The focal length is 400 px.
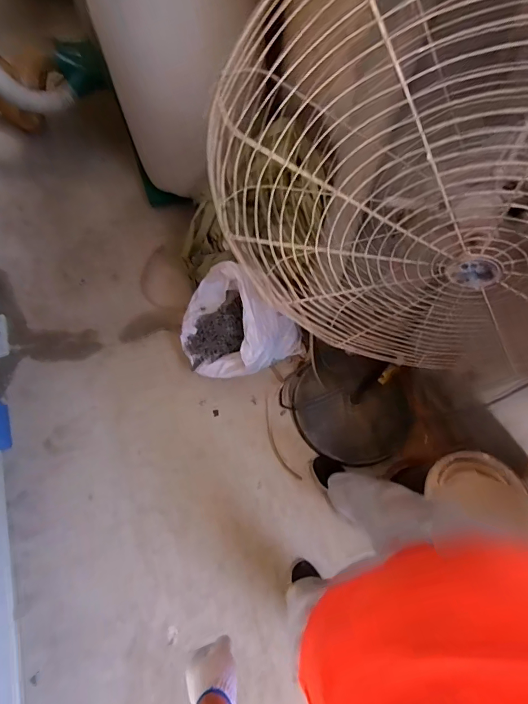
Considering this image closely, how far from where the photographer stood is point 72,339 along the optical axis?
1738mm

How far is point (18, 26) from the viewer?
188.5 cm

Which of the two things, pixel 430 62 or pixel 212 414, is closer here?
pixel 430 62

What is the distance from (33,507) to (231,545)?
2.218 feet

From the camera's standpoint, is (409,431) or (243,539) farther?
(409,431)

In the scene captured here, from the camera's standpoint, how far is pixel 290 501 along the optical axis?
142.5 cm

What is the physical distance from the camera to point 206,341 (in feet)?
4.989

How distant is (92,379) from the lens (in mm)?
1558

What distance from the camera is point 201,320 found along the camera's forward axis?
1.564m

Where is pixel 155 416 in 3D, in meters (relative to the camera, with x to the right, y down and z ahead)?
(-0.429, 0.257, 1.576)

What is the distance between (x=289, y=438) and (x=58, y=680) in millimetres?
1027

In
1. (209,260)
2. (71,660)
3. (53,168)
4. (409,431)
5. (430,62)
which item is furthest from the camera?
(53,168)

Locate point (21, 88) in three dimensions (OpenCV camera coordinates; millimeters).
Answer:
(-1231, -1337, 2013)

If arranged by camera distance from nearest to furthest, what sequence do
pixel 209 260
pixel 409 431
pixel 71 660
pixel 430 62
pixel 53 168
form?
pixel 430 62 < pixel 71 660 < pixel 409 431 < pixel 209 260 < pixel 53 168

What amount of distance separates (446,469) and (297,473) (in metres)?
0.535

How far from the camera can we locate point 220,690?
1.860 feet

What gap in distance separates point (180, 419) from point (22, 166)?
167.6 cm

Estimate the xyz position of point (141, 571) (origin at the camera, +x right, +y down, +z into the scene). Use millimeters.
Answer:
(-404, 727, 1311)

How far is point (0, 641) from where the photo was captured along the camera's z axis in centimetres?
102.0

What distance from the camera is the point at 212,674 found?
587 mm

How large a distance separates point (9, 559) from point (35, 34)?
7.631 ft

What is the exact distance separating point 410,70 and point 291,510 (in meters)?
1.310
